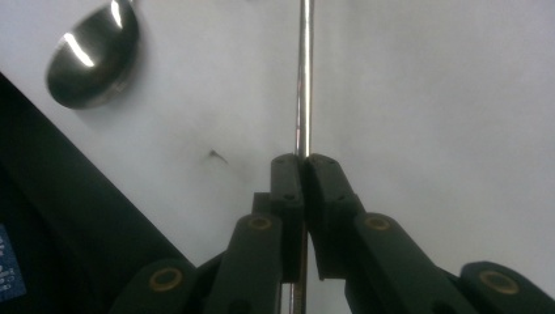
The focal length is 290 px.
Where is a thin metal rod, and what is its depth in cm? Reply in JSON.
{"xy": [306, 45], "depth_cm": 11.4}
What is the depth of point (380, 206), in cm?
13.2
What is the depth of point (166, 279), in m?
0.06
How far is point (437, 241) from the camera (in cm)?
13.3
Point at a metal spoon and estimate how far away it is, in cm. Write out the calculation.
Pixel: (94, 55)
Opposite edges: (51, 92), (137, 29)
Apparent span = √((137 - 51)² + (92 - 29)²) = 107 px
Real span ≈ 4.4 cm
Distance = focal length × real span / apparent span = 290 × 4.4 / 107 = 11.9 cm
